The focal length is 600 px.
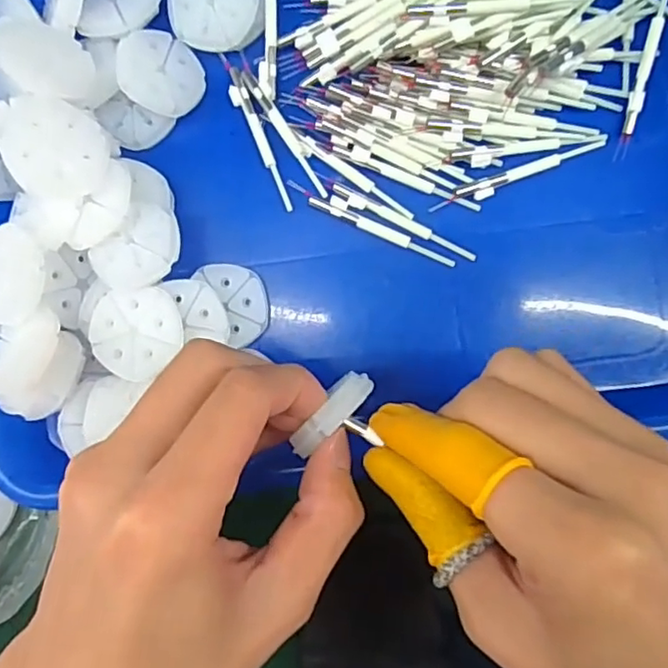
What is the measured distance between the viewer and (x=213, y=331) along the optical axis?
257 mm

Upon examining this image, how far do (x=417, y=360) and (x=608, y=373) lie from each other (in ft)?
0.272

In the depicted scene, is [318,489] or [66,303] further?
[66,303]

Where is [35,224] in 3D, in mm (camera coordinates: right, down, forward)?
(-119, -44, 236)

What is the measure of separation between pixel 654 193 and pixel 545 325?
0.074m

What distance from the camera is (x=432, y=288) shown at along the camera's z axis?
27.0 cm

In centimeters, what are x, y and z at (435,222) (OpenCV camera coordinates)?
(4.4, -5.0, 26.7)

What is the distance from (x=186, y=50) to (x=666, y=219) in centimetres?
22.4

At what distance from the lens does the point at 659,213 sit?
26.6cm

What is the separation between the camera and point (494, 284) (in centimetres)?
27.0

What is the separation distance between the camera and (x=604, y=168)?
10.54 inches

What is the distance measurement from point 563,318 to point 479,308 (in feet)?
0.120

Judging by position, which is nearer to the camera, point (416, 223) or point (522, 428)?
point (522, 428)

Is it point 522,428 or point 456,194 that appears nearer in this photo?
point 522,428

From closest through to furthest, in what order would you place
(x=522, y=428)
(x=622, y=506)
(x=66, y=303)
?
1. (x=622, y=506)
2. (x=522, y=428)
3. (x=66, y=303)

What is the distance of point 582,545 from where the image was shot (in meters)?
0.146

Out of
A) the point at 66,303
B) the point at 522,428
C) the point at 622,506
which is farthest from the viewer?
the point at 66,303

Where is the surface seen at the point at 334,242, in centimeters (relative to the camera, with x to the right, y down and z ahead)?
(0.0, -4.1, 27.0)

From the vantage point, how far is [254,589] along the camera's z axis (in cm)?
18.3

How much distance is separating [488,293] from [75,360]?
0.178 m

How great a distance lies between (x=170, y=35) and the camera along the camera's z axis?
26.4 centimetres

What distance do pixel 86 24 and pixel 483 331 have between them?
0.718 ft

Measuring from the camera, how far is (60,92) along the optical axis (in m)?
0.237
